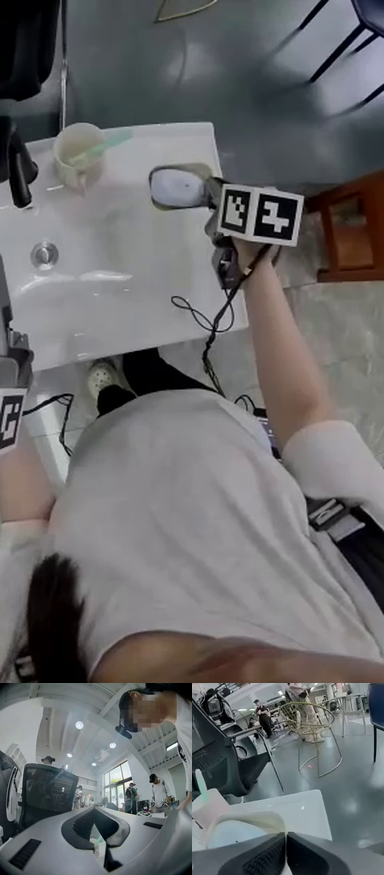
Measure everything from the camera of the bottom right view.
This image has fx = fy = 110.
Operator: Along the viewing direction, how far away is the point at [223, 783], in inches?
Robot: About 18.6 in.
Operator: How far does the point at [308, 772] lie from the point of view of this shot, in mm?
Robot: Around 1225 mm.
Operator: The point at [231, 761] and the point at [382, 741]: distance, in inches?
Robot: I get 78.8 in.
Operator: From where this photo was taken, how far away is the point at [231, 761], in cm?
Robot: 44.2 cm.
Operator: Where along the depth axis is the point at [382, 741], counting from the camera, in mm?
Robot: Estimated at 1301 mm.
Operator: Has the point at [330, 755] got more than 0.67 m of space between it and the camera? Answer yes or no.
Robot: yes
